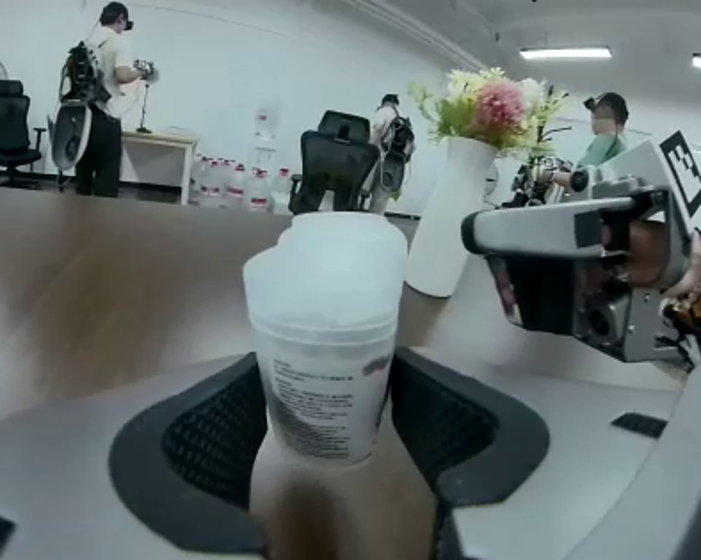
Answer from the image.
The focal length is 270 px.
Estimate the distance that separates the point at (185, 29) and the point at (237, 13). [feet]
1.9 feet
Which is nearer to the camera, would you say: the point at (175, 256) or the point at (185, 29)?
the point at (175, 256)
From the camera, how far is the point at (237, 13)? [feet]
5.9 feet
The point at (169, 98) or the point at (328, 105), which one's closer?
the point at (169, 98)
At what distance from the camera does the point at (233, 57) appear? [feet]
6.7 feet
